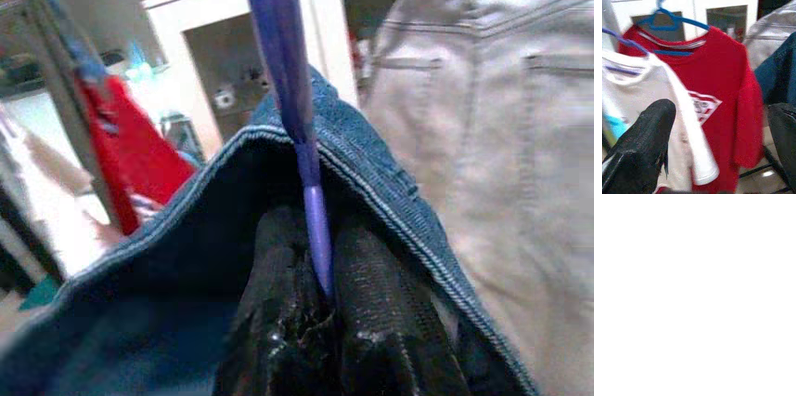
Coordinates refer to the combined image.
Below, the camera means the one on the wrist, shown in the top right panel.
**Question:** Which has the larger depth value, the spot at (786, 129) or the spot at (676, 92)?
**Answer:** the spot at (676, 92)

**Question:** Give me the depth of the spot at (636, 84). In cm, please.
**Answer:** 34.0cm

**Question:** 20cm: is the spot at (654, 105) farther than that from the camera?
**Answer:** no

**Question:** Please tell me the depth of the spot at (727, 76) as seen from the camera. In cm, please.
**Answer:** 33.3cm

